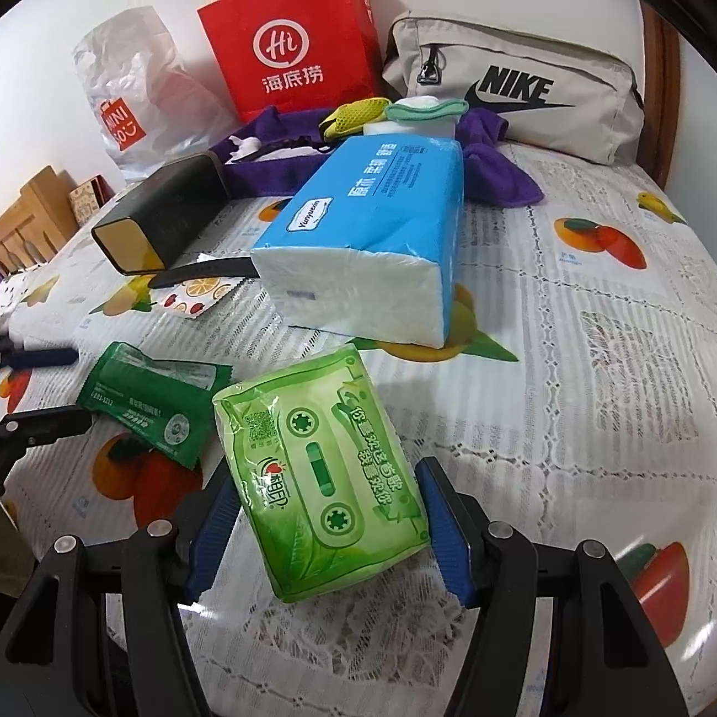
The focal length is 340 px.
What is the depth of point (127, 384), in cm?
18.2
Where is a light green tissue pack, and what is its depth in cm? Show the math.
Location: (324, 481)
Endpoints: (242, 503), (400, 446)
Span in the image = sqrt((400 - 242)^2 + (503 - 446)^2) = 168 px
Actual span ≈ 5.2 cm
Distance from the camera = focal length * actual span / span in the image = 340 * 5.2 / 168 = 10.5 cm
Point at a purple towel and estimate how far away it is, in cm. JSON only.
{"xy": [493, 180], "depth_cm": 20.6}
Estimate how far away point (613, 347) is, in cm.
13.7
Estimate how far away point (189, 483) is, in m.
0.146
